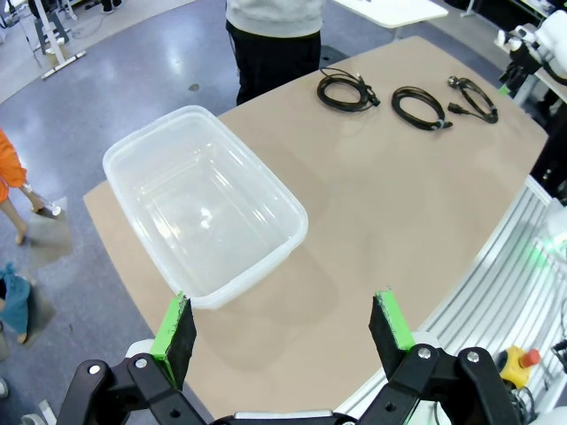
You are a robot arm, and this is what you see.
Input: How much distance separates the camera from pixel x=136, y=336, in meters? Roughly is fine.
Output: The depth is 1.26 meters.
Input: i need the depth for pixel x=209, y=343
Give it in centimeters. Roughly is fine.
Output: Its depth is about 46 centimeters.
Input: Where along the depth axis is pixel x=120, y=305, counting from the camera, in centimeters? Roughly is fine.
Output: Approximately 132 centimeters.
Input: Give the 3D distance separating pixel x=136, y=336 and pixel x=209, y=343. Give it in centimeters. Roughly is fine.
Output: Estimated: 101 centimeters.
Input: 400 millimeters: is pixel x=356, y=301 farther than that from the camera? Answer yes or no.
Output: yes
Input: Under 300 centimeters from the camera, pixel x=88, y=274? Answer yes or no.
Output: yes
